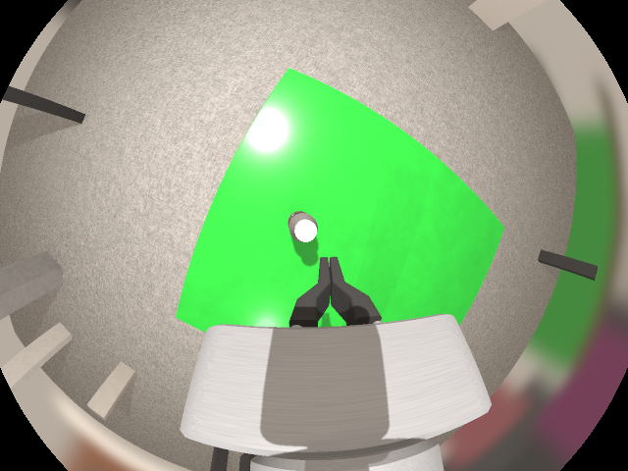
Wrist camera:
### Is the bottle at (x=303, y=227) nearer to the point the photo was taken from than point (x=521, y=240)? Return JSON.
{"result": true}

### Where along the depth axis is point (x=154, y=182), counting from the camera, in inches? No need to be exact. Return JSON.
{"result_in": 37}

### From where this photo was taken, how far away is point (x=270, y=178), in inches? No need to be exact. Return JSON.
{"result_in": 15}

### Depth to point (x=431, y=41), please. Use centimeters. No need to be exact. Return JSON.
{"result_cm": 100}

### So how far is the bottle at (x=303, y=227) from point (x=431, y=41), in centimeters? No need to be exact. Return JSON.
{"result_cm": 196}

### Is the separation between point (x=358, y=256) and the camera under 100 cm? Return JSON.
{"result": true}

